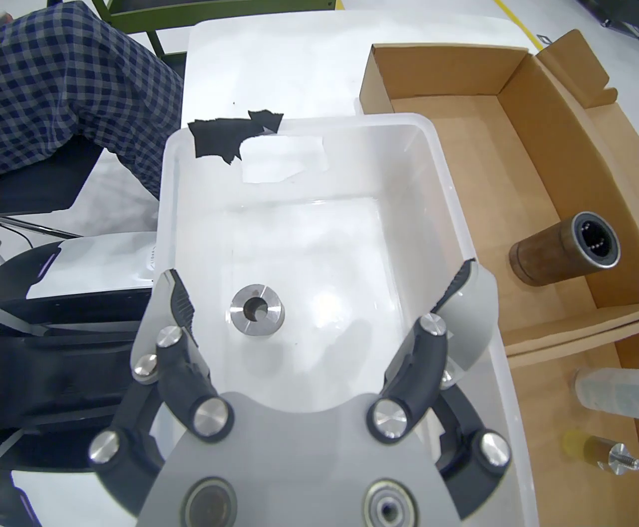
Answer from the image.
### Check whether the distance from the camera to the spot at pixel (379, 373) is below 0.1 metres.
no

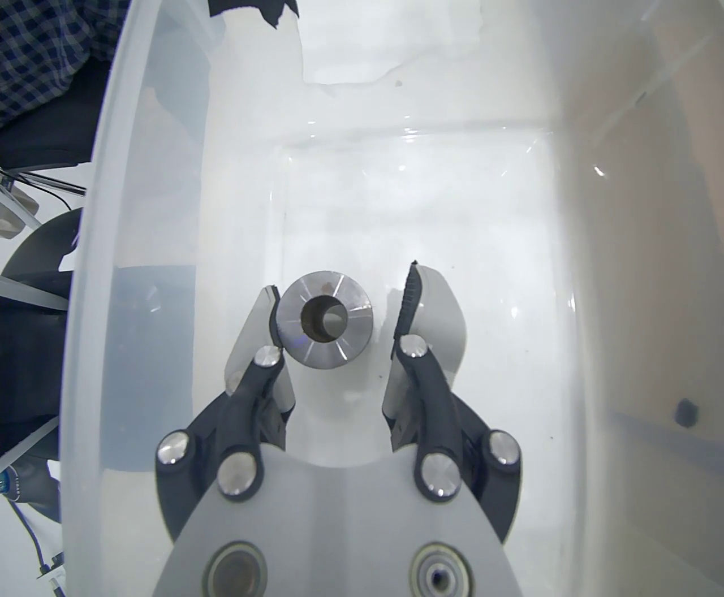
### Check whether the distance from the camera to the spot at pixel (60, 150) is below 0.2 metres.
no

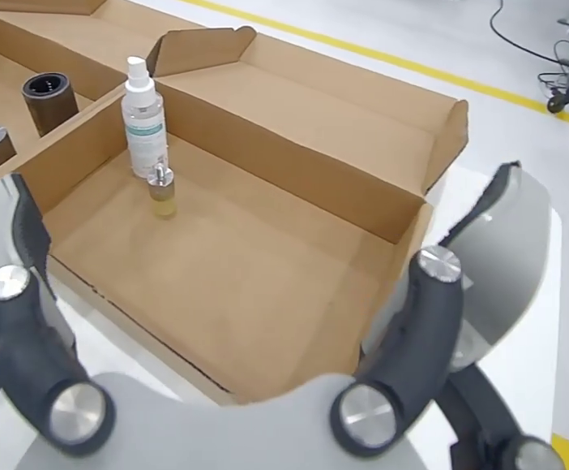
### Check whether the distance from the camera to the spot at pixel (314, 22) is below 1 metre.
no

